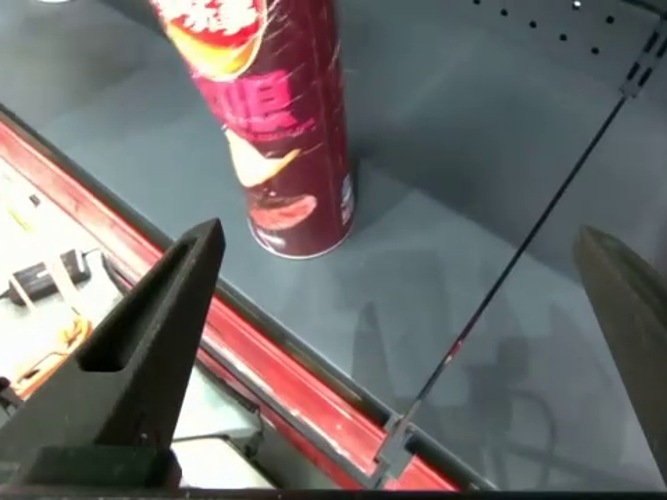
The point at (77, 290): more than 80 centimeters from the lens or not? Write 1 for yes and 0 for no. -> 1
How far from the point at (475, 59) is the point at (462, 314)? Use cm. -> 22.5
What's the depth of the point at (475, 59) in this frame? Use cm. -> 36.6
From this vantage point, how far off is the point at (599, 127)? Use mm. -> 324
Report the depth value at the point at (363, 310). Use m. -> 0.275
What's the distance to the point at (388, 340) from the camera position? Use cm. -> 26.4
